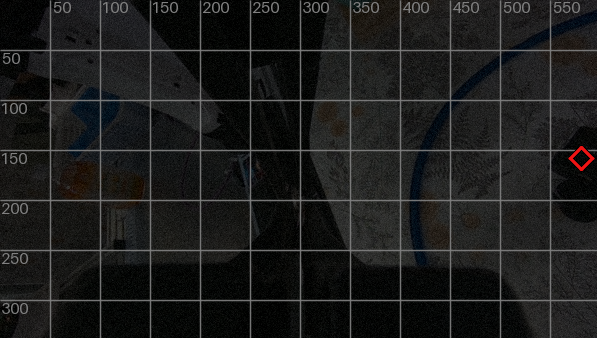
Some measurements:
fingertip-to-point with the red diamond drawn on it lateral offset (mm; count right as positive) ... 266
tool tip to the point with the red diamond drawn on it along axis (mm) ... 112
